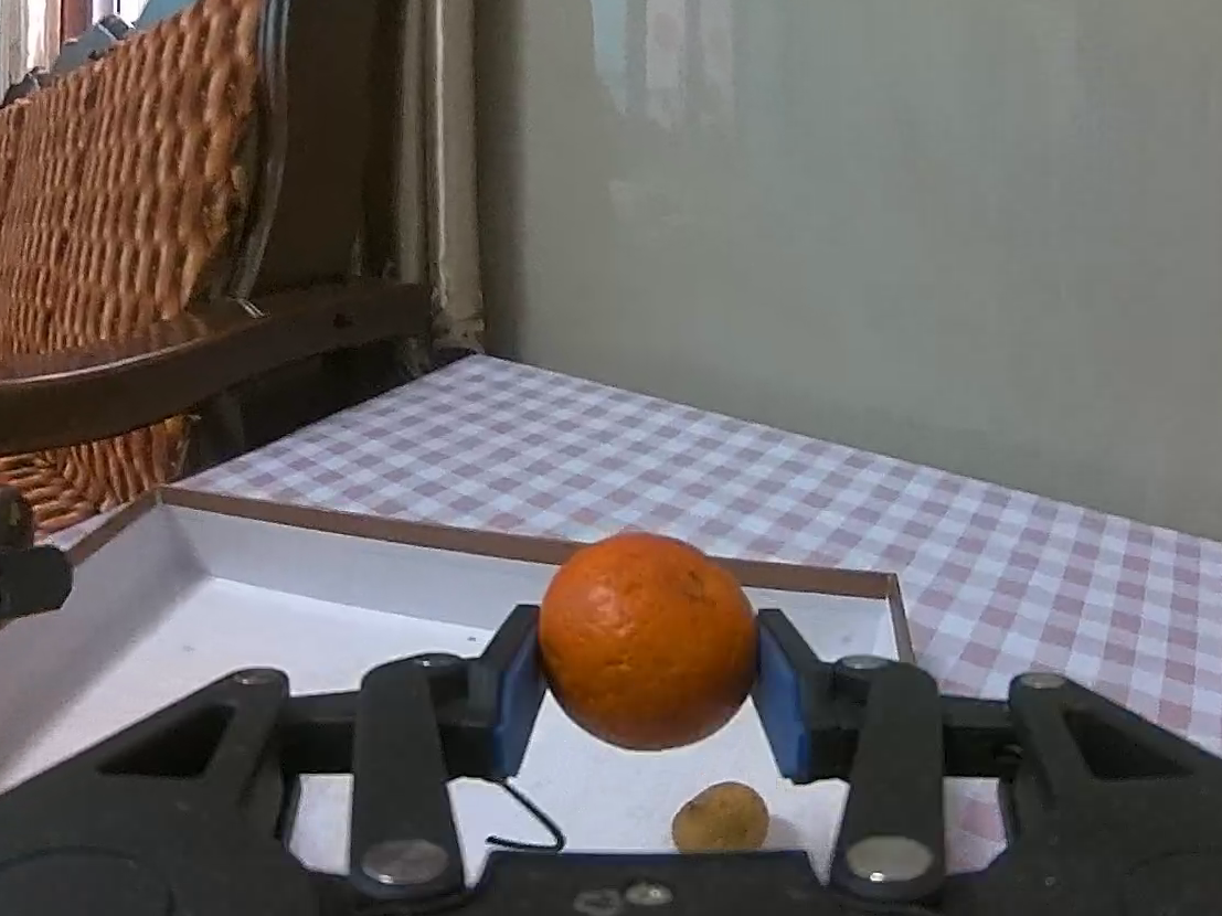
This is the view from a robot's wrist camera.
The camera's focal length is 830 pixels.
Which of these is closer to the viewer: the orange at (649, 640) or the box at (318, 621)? The nearer one is the orange.
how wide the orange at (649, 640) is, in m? Roughly 0.033 meters.
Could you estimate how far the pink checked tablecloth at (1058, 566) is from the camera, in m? That's 0.377 meters.
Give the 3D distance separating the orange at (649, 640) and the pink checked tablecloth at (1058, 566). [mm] approx 337 millimeters
